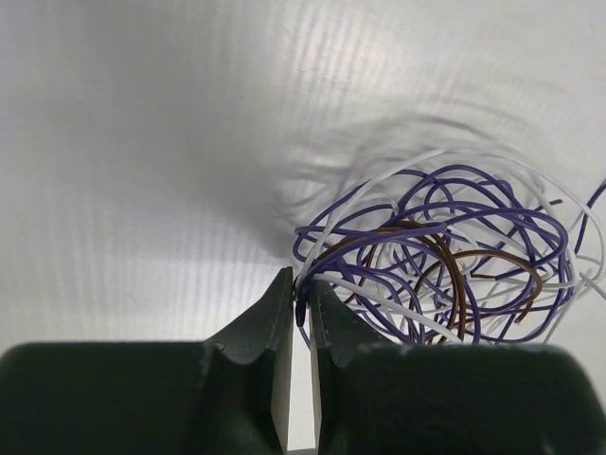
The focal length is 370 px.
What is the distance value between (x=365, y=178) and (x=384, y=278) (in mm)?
54

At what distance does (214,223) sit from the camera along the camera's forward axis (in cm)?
13.7

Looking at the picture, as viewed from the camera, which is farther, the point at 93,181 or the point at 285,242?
the point at 285,242

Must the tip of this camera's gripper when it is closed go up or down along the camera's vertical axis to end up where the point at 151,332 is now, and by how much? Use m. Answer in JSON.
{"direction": "down", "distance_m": 0.026}

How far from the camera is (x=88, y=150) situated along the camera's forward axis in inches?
4.44

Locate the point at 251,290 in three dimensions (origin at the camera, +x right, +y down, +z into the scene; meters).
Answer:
(-0.023, 0.025, 0.160)

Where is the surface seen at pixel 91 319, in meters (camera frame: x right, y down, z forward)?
(-0.088, 0.035, 0.151)

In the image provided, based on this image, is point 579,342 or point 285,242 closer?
point 285,242

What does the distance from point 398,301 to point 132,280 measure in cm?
11.4

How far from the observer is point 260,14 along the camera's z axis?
10.3 cm

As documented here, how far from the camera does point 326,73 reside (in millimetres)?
115

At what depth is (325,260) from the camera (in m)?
0.140

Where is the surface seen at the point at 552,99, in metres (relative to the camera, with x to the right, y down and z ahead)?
(0.093, -0.051, 0.139)

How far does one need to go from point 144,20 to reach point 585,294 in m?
0.262

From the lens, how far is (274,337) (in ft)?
0.269

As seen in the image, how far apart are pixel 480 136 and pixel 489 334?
0.129m

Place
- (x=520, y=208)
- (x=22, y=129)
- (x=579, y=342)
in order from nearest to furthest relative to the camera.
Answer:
(x=22, y=129), (x=520, y=208), (x=579, y=342)

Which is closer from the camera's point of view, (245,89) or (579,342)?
(245,89)

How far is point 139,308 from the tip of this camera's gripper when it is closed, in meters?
0.068

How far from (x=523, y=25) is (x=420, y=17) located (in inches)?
1.47

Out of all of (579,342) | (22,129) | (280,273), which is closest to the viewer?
(22,129)

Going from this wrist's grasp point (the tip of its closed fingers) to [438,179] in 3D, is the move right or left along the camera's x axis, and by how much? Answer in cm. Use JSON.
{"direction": "right", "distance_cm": 5.6}

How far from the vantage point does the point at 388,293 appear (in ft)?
0.590

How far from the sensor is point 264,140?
0.124m

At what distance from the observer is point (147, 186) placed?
0.124 metres

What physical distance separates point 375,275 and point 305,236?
37 mm

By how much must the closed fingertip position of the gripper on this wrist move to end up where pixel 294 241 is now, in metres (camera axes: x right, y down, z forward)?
(-0.003, -0.014, 0.001)
